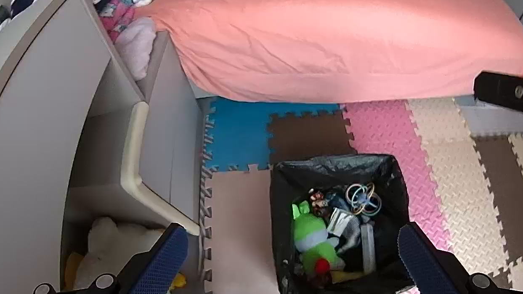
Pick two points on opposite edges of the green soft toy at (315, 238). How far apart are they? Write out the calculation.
True size ~ 21.0 cm
Edges: (306, 201), (324, 273)
Apparent size = sqrt((324 - 306)**2 + (273 - 201)**2) = 74 px
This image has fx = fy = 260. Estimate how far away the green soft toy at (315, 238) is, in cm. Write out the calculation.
Depth = focal length * true size / apparent size = 260 * 21.0 / 74 = 73.8 cm
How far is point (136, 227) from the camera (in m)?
0.587
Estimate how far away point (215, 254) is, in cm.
74.0
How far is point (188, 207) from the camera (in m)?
0.709
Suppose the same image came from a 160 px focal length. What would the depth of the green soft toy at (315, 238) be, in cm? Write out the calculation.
Depth = focal length * true size / apparent size = 160 * 21.0 / 74 = 45.4 cm
